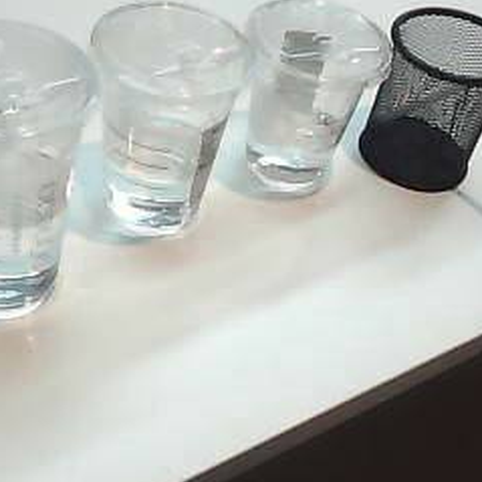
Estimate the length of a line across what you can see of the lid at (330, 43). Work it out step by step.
Actual span: about 9.4 cm
Endpoints: (250, 15), (389, 64)
Span in pixels = sqrt((389 - 250)^2 + (64 - 15)^2) = 147 px
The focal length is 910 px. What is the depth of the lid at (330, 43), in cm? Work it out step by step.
Distance = focal length * actual span / span in pixels = 910 * 9.4 / 147 = 58.2 cm
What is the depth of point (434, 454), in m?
1.413
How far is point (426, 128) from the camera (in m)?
0.636
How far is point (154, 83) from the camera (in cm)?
50.8
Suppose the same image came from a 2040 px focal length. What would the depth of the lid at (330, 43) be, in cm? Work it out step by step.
Distance = focal length * actual span / span in pixels = 2040 * 9.4 / 147 = 130.4 cm
